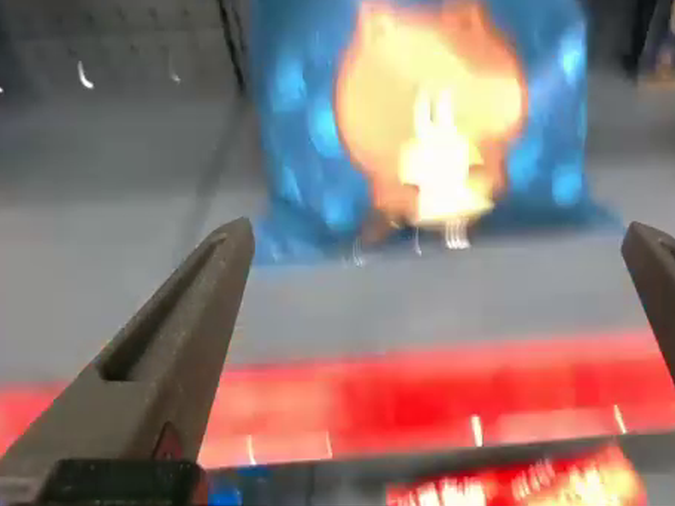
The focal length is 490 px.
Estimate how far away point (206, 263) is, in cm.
10.2
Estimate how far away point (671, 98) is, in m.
0.37
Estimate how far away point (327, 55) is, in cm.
20.6
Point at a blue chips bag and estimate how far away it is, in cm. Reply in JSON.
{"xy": [420, 77], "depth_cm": 20.4}
